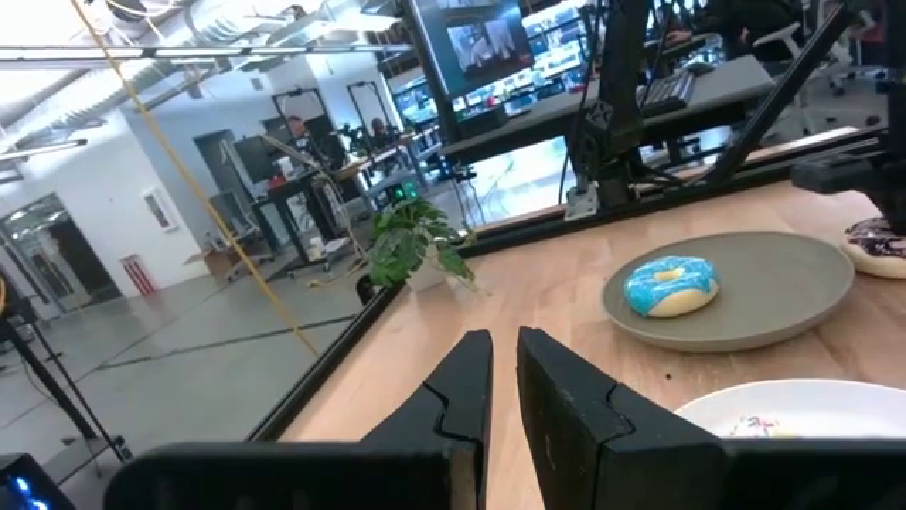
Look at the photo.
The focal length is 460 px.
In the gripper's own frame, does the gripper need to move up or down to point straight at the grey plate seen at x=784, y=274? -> The gripper should go down.
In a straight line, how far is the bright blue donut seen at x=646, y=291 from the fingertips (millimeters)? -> It's 347 millimeters.
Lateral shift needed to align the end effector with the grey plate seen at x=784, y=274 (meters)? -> Probably 0.279 meters to the right.
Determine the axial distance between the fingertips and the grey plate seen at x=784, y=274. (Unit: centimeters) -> 27.7 centimeters.
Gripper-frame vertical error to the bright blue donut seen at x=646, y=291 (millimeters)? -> Move the gripper 114 millimeters down.
